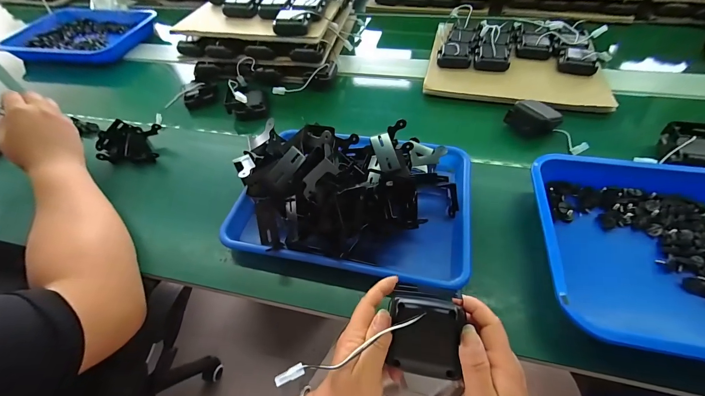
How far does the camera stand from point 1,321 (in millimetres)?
329

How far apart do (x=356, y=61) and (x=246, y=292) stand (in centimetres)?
93.6

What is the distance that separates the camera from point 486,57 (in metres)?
0.662

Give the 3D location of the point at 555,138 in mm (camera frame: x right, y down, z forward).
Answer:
(359, -105, 545)

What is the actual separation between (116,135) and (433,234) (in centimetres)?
59.8

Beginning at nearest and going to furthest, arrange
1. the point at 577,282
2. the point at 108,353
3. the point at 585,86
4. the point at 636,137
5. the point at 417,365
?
the point at 417,365
the point at 108,353
the point at 577,282
the point at 585,86
the point at 636,137

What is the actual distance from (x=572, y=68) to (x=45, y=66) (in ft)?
4.562

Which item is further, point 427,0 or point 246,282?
point 427,0

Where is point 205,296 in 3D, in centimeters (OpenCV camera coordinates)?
(-47.0, 31.4, 98.5)

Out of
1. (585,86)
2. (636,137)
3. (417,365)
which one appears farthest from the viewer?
(636,137)

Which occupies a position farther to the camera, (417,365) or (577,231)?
(577,231)

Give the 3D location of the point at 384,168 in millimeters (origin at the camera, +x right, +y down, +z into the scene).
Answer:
(42, -38, 404)

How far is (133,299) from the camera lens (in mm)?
370

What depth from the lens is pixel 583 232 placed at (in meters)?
0.431

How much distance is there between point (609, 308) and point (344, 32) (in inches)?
31.52

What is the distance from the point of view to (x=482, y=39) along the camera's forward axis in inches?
28.58

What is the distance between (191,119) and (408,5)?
0.712m

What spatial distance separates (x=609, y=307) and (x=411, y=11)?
907mm

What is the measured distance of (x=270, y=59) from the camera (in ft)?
2.206

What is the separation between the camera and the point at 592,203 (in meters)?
0.431

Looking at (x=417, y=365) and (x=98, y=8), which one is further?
(x=98, y=8)

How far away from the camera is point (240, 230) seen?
1.438ft

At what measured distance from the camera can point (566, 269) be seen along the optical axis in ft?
1.421
